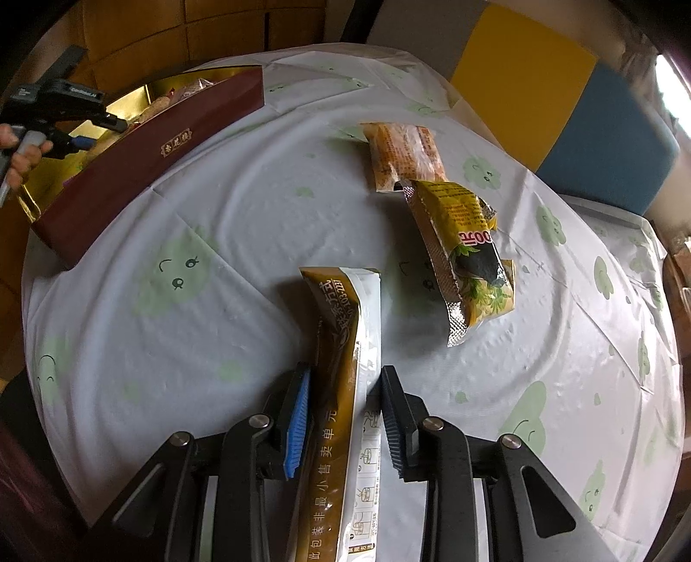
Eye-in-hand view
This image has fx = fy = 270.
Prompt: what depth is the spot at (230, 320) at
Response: Maybe 12.6 centimeters.

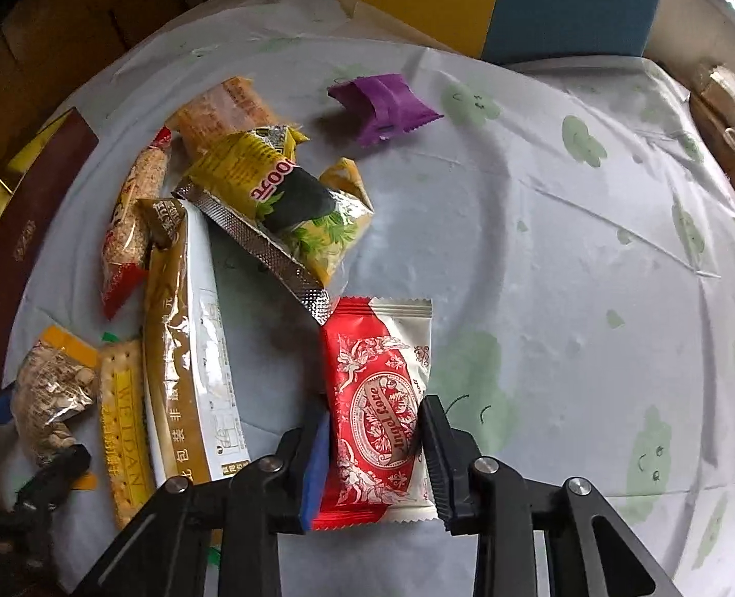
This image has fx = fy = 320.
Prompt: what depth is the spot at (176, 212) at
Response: Maybe 12.8 centimeters.

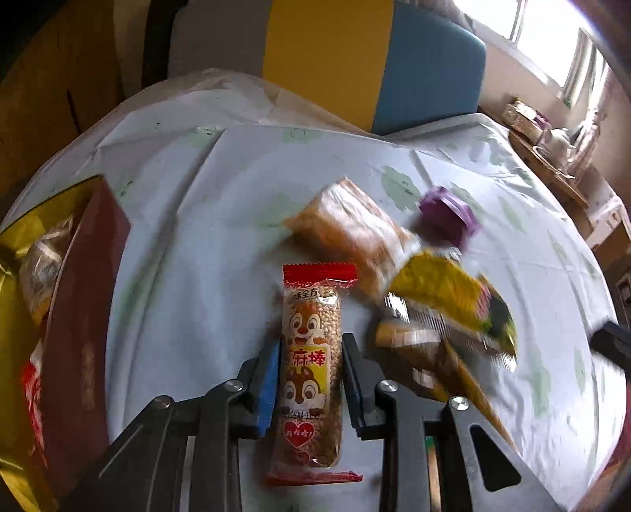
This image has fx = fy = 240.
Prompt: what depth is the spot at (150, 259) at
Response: Maybe 14.8 centimeters.

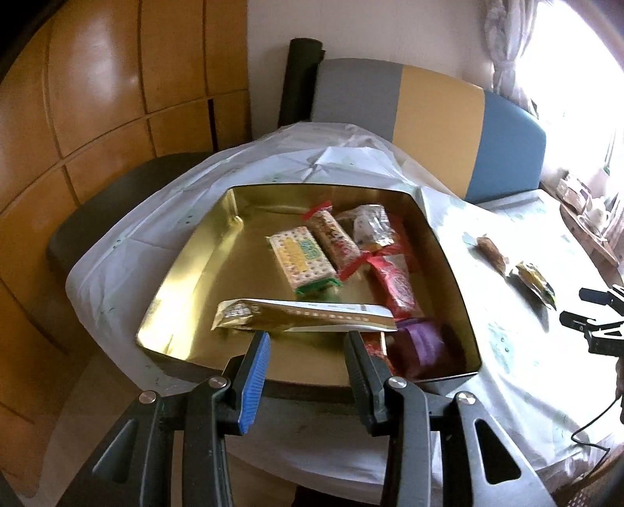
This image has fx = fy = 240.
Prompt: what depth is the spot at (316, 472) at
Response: Maybe 13.5 centimeters.

